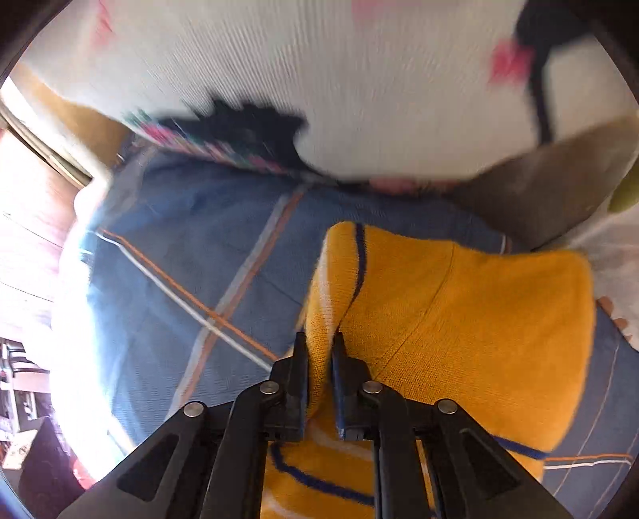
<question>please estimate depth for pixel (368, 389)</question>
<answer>Close to 79 millimetres.</answer>
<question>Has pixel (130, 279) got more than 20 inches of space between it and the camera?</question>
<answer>nope</answer>
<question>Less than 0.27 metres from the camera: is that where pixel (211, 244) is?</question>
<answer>yep</answer>
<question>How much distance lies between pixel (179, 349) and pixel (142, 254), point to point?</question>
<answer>The distance is about 110 millimetres.</answer>
